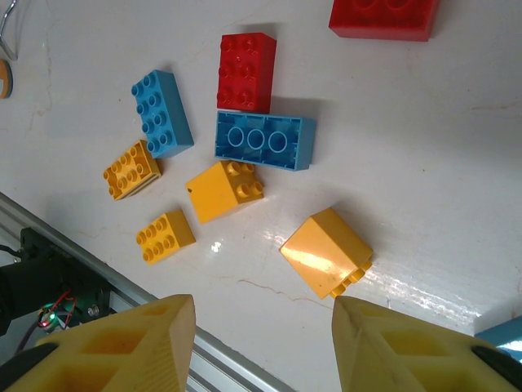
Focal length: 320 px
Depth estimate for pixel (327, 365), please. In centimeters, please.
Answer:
Roughly 22.2 cm
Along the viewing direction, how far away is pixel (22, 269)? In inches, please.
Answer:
Roughly 14.2 in
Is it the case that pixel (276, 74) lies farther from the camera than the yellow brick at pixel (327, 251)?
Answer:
Yes
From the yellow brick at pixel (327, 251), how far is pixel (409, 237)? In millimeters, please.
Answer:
Roughly 49 mm
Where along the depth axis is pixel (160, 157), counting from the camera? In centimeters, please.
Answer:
Roughly 26.8 cm
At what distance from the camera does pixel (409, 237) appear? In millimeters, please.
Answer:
Roughly 182 mm
